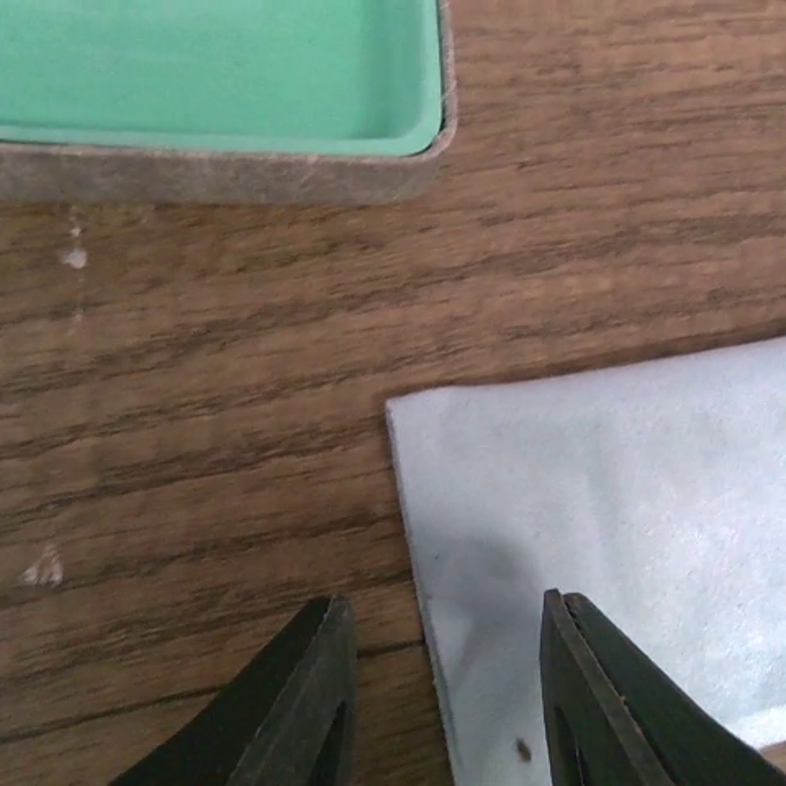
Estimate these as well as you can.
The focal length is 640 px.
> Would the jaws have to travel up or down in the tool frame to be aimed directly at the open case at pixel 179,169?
The gripper should go up.
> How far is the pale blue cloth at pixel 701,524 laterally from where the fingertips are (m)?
About 0.044 m right, I think.
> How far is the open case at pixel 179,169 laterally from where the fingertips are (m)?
About 0.038 m left, I think.
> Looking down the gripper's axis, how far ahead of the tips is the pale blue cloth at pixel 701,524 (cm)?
2.0 cm forward.
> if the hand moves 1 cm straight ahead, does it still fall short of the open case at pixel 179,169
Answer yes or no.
yes
